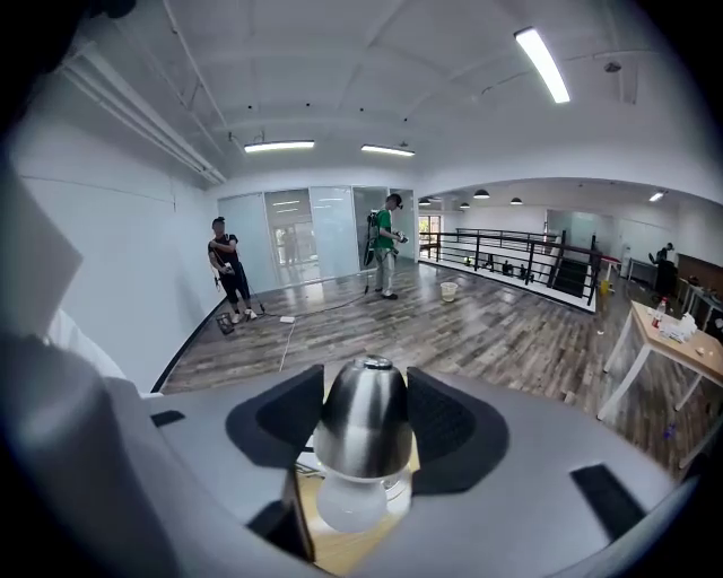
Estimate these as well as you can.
- Along the viewing direction, how far away is the spot at 226,165 (metres)?
- 2.95 m
- Along the viewing direction, how far away is the spot at 428,290 (metres)?
- 3.16 m
- Along the viewing direction, how far away is the spot at 251,316 (metres)?
- 2.63 m
- Along the viewing direction, how far away is the spot at 458,368 (metres)?
- 1.37 m
- Along the viewing direction, how far away is the spot at 276,174 (metres)?
- 3.50 m
- Along the viewing direction, how far away is the spot at 288,243 (metres)?
- 4.11 m
- What's the camera depth reading for the spot at 395,287 (metres)?
- 3.50 m
